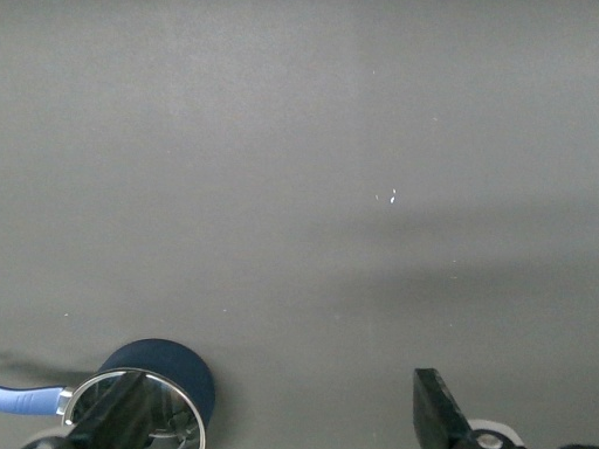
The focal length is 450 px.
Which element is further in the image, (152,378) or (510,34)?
(152,378)

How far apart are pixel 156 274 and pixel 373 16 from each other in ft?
1.312

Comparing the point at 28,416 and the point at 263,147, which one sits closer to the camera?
the point at 263,147

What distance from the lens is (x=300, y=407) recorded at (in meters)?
0.615

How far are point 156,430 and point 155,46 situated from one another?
1.503 feet

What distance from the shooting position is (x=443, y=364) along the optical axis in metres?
0.589

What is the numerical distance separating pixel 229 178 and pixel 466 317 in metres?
0.345

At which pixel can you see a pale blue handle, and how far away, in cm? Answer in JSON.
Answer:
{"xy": [6, 399], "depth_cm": 55.5}

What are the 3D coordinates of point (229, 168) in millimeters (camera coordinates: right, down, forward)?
(-82, -66, 541)

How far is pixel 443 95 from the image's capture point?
1.669ft

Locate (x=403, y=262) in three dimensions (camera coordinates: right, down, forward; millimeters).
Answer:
(129, 47, 559)

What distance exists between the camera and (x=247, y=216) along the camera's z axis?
55.4cm

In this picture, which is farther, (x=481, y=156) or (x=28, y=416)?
(x=28, y=416)

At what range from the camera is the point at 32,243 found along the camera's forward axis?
0.576 meters

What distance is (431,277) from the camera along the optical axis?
56.2 centimetres

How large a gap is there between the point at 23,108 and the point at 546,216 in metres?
0.633

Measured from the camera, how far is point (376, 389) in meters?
0.603

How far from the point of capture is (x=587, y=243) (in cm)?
54.2
